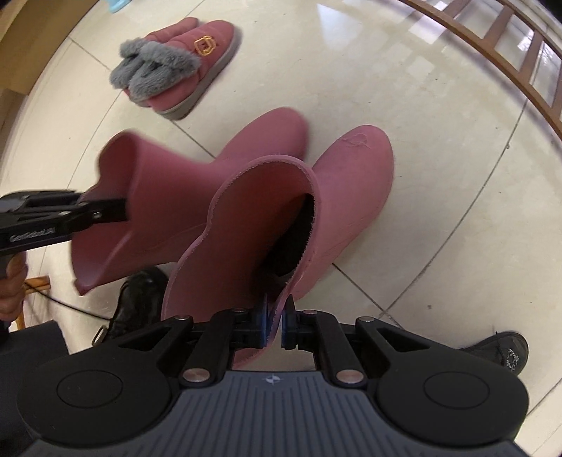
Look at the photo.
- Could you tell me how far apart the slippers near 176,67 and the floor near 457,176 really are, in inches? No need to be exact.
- Approximately 15 in.
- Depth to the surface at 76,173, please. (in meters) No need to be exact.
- 0.46 m or so.
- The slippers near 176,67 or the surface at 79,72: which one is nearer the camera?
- I'd say the slippers near 176,67.
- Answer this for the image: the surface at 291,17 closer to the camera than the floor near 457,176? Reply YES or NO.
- NO
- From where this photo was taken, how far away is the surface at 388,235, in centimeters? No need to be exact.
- Around 30 cm.
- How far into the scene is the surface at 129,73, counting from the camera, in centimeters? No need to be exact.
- I'd estimate 29 cm.
